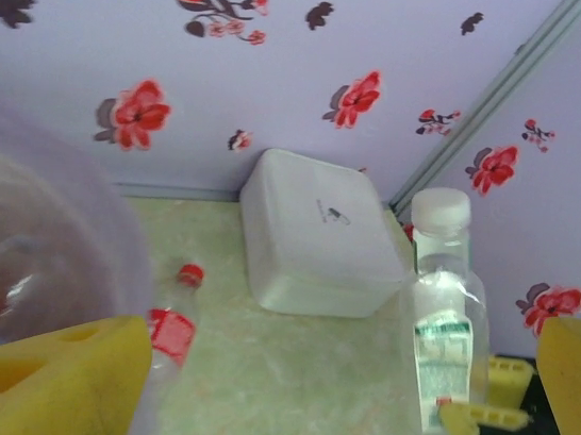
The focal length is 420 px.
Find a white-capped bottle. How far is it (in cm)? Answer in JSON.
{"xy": [443, 310], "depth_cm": 30.0}
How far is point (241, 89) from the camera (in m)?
0.59
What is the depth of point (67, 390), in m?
0.07
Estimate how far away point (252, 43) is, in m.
0.55
